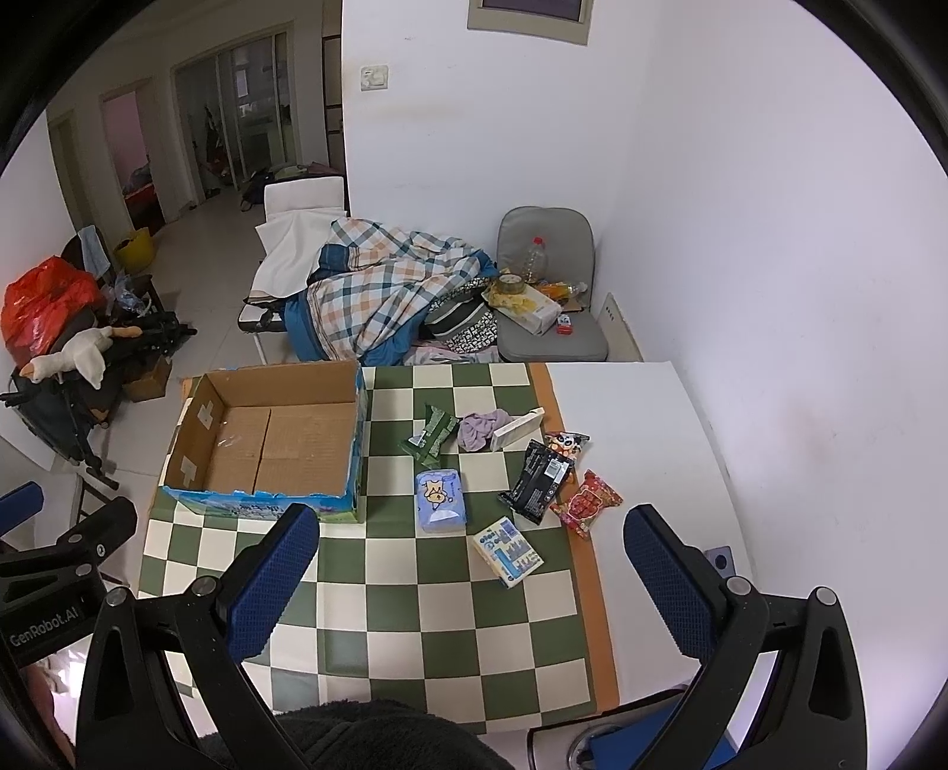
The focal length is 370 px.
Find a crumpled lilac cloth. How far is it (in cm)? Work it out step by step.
Pixel: (479, 429)
Endpoints: (460, 448), (497, 408)
Size in the image = √((497 - 460)² + (448 - 408)²) = 54 px
True size ≈ 9.6 cm
Depth = focal length · true size / size in the image = 370 · 9.6 / 54 = 65.8 cm
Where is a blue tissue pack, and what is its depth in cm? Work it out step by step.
Pixel: (440, 500)
Endpoints: (438, 470), (441, 533)
Size in the image = √((441 - 438)² + (533 - 470)²) = 63 px
True size ≈ 10.3 cm
Depth = focal length · true size / size in the image = 370 · 10.3 / 63 = 60.5 cm
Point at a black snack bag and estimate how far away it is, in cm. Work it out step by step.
Pixel: (538, 480)
Endpoints: (518, 514), (554, 450)
Size in the image = √((554 - 518)² + (514 - 450)²) = 73 px
True size ≈ 12.5 cm
Depth = focal length · true size / size in the image = 370 · 12.5 / 73 = 63.4 cm
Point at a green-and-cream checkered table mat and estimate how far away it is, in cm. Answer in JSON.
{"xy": [427, 616], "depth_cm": 47.1}
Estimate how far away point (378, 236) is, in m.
1.266
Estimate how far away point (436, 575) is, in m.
0.513
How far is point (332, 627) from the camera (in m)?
0.444
